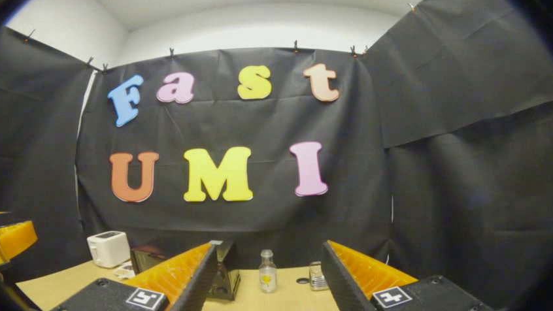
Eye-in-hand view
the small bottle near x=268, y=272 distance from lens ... 62.2cm.
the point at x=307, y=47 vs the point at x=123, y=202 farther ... The point at x=307, y=47.
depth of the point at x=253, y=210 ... 101.6cm.
